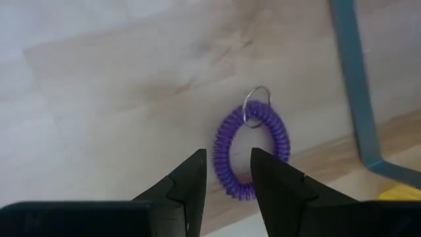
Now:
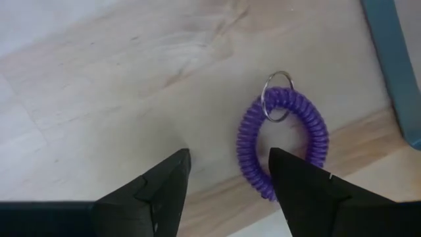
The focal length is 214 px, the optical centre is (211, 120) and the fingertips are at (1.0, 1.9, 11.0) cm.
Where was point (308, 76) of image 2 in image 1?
[286, 99]
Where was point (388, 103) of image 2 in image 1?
[351, 131]
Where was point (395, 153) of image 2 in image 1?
[354, 173]
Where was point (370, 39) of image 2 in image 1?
[342, 77]
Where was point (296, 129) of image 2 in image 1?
[265, 139]
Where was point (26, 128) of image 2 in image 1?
[43, 116]
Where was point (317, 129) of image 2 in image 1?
[282, 142]
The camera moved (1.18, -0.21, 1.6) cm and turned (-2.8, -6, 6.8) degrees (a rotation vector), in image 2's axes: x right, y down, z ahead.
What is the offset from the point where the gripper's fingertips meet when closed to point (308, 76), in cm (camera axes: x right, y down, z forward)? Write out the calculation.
Match in image 1: (286, 99)
Lens distortion: small
With the camera's turn undone = (286, 99) rotated by (2.8, 6, -6.8) degrees = (309, 77)
Parallax in x = 309 − 308 = 1 px, too small to triangulate
Depth ≈ 10.6 cm
Right of the camera = (x − centre x) × depth / focal length = (308 − 211) × 10.6 / 214 = 4.8 cm
Down from the camera = (y − centre y) × depth / focal length = (76 − 120) × 10.6 / 214 = -2.2 cm
Offset = (right, down, depth) − fingertips = (4.8, -2.2, 10.6) − (1.0, 1.9, 11.0) = (3.8, -4.1, -0.4) cm
Between the fingers? no
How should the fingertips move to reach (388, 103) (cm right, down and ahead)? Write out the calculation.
Match in image 1: (351, 131)
Lens distortion: small
With the camera's turn undone = (351, 131) rotated by (2.8, 6, -6.8) degrees = (385, 102)
Parallax in x = 385 − 388 = -3 px, too small to triangulate
Depth ≈ 11.3 cm
Right of the camera ≈ 9.5 cm
Down from the camera ≈ -0.9 cm
Offset = (right, down, depth) − fingertips = (9.5, -0.9, 11.3) − (1.0, 1.9, 11.0) = (8.5, -2.8, 0.3) cm
Between the fingers? no
